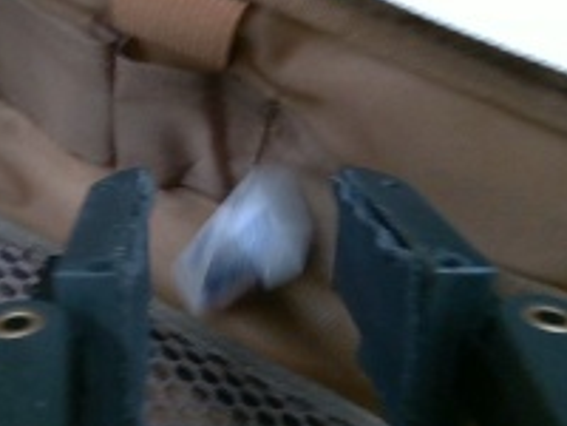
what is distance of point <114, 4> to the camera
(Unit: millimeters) Estimated at 113 mm.
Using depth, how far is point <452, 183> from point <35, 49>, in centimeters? The distance is about 10.0 cm.
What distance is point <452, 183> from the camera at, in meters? It's about 0.121 m away.
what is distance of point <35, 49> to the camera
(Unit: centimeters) I'd say 14.2 cm.
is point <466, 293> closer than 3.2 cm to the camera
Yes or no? No
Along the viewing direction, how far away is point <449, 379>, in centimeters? 7.7 cm, roughly.
